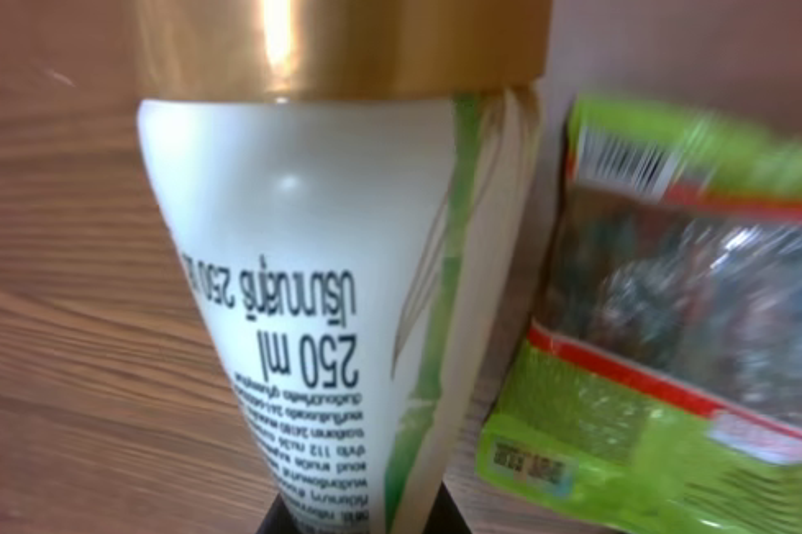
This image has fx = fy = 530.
* **the barcode at pixel (628, 166) length:** 3.8 cm
* **the barcode at pixel (628, 166) span across:** 2.1 cm
